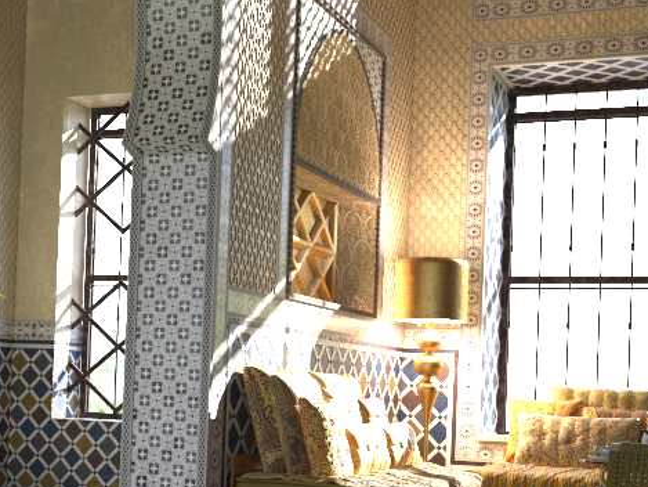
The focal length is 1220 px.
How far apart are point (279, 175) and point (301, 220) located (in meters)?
1.26

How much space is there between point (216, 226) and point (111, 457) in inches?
256

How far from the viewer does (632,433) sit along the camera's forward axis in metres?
11.8

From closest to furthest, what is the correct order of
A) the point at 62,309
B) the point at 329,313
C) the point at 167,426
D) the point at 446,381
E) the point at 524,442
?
1. the point at 167,426
2. the point at 329,313
3. the point at 524,442
4. the point at 446,381
5. the point at 62,309

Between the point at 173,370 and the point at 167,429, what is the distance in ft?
1.42

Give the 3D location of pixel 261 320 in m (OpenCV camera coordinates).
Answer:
(-0.49, 0.61, 9.67)

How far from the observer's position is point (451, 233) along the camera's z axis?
13.4 metres

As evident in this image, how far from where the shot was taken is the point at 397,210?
1318cm

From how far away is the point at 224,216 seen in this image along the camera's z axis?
29.6 feet

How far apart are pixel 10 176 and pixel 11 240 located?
788 millimetres

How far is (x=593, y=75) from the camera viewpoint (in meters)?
13.8

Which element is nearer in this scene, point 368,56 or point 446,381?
point 368,56

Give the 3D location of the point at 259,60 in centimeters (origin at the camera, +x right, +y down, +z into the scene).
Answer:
(-51, -141, 967)

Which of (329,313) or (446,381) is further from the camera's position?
(446,381)

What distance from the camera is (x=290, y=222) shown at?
404 inches

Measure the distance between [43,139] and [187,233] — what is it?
703cm

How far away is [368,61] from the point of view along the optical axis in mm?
12289

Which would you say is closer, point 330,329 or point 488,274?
point 330,329

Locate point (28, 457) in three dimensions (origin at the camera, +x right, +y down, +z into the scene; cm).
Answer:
(-368, 264, 1486)

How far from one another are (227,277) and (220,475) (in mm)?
1464

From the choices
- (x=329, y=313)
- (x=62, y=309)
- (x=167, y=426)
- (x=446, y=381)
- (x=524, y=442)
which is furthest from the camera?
(x=62, y=309)

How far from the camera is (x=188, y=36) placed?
9074 millimetres

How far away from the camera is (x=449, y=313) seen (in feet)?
40.1
